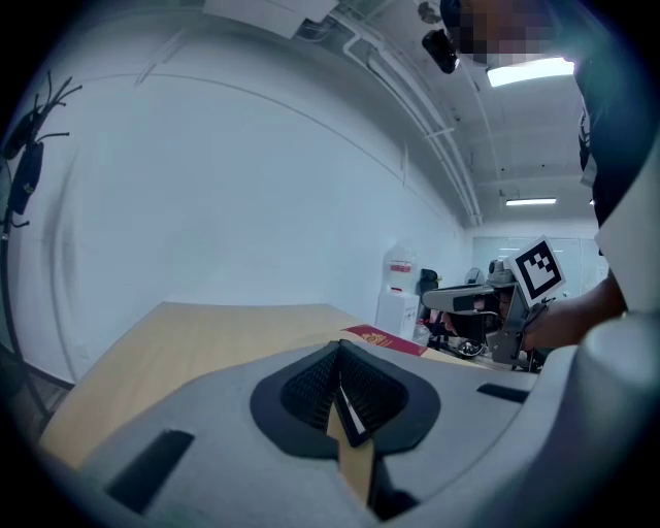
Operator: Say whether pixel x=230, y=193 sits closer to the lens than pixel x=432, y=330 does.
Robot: yes
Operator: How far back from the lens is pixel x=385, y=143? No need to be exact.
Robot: about 1.5 m
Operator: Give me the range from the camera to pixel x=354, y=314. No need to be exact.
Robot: about 1.3 m
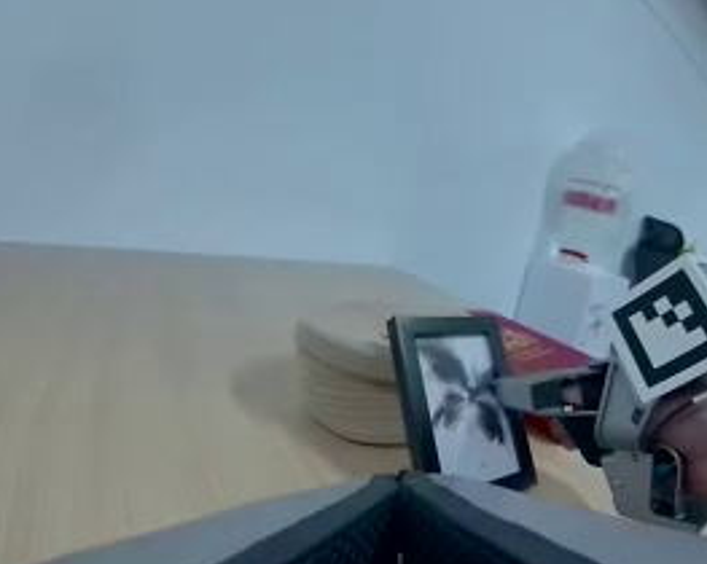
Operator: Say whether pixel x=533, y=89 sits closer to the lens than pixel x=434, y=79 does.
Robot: no
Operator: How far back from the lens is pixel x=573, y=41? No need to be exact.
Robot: about 1.3 m
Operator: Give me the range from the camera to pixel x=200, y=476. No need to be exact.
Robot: about 0.3 m
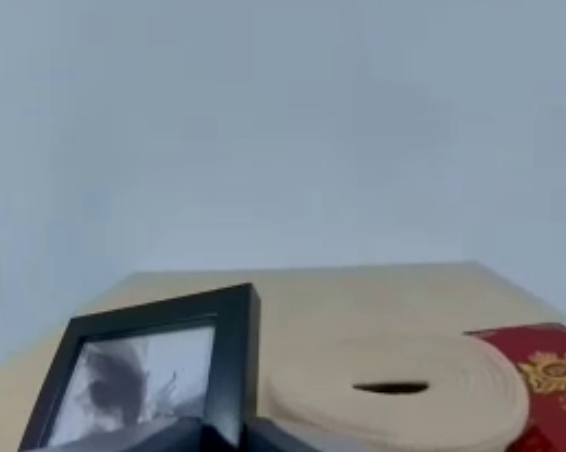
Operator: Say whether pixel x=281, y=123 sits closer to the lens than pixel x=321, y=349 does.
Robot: no
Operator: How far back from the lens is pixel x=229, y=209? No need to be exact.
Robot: about 0.9 m
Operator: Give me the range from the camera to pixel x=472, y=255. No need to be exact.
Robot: about 0.9 m
